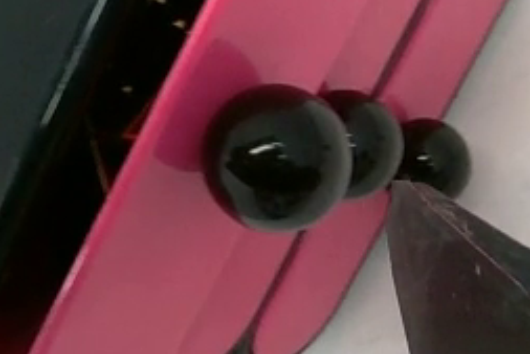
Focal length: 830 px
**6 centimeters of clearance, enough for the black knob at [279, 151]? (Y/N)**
Y.

